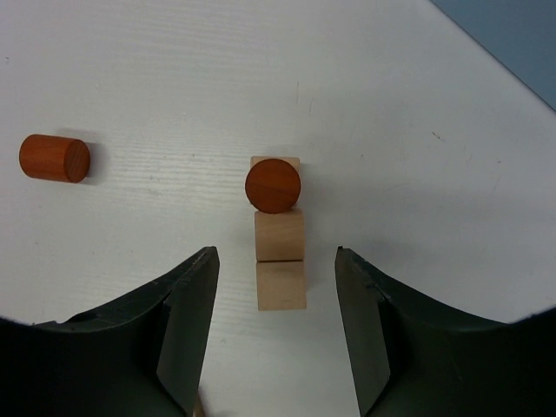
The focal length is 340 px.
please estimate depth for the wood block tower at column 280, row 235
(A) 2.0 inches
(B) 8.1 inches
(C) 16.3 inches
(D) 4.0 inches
B
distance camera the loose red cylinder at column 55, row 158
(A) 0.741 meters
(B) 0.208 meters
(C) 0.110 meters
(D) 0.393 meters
B
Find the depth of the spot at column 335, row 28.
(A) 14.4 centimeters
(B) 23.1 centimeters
B
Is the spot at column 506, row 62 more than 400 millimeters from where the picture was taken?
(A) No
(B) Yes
A
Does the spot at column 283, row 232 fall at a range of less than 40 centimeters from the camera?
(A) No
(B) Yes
B
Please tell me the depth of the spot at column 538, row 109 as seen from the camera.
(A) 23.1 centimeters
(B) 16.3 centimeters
A
